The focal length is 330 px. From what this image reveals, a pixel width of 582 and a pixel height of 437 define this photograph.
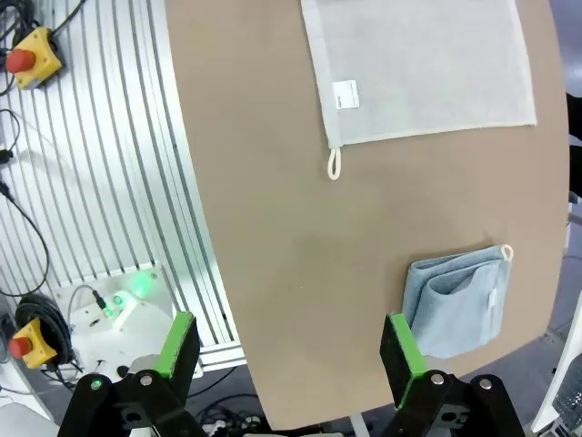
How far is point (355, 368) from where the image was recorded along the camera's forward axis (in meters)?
0.464

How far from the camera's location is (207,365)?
0.587 m

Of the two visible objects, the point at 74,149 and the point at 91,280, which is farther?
the point at 91,280

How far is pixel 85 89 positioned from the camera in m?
0.422

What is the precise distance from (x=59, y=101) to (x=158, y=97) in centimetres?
18.4

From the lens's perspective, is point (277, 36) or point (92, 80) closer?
point (277, 36)

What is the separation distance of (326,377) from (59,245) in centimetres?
50.6

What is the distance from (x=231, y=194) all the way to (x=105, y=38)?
35.0 centimetres

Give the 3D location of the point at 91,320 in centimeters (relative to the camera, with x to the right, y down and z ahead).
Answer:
(-35.1, 16.4, 48.5)

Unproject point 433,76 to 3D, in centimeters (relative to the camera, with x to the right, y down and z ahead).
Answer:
(17.4, -18.5, 35.4)

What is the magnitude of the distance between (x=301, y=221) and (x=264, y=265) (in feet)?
0.228

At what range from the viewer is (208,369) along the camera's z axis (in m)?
0.588

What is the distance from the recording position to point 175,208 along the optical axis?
1.629 ft

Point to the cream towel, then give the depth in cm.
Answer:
[418, 64], 34.7 cm

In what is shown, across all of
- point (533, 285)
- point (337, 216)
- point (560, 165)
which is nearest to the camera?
point (337, 216)

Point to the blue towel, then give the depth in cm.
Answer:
(459, 300), 41.1 cm

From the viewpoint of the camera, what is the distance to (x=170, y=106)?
0.451m

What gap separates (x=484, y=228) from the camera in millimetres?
426

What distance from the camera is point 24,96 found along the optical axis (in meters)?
0.400
